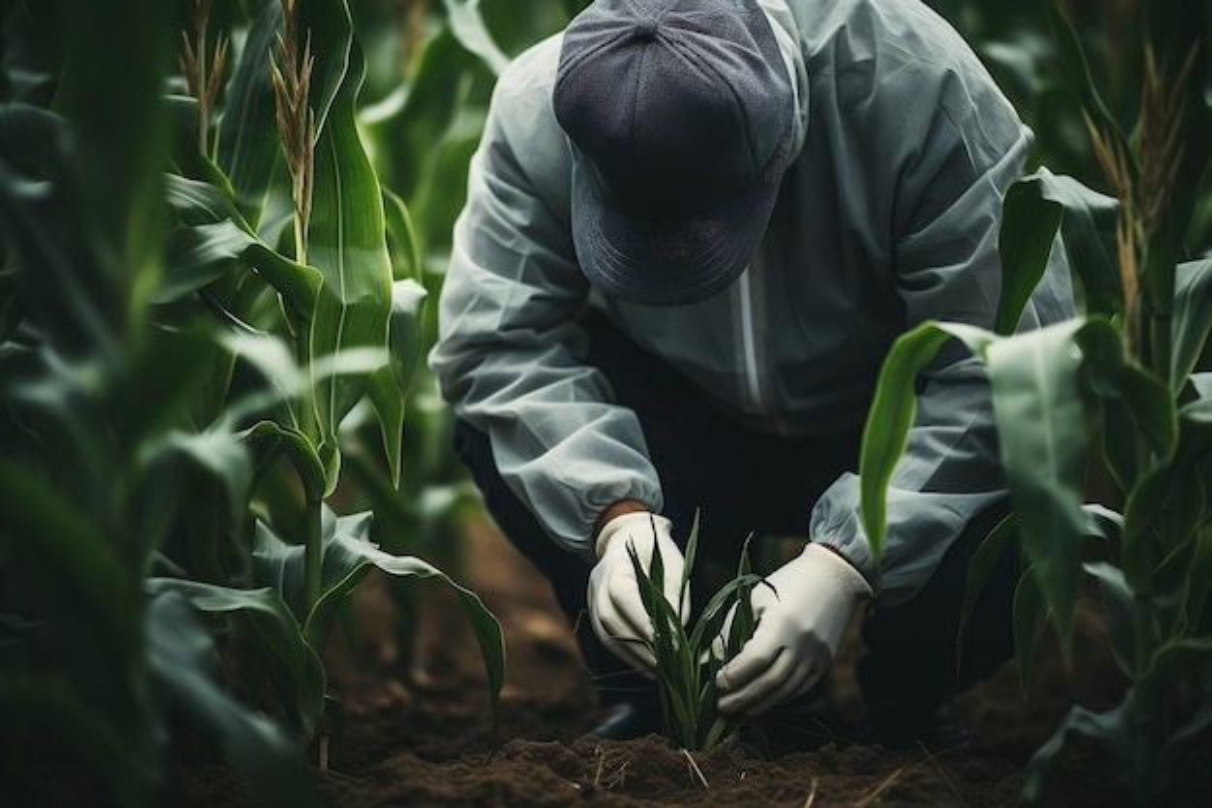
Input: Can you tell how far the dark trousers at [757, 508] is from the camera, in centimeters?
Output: 215.8 cm.
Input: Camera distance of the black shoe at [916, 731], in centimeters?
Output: 204.6 cm.
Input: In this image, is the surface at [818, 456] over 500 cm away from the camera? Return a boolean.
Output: False
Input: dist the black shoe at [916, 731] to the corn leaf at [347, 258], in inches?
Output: 25.2 in.
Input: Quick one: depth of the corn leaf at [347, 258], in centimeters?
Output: 187.0 cm.
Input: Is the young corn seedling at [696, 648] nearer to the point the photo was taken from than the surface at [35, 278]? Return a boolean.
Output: False
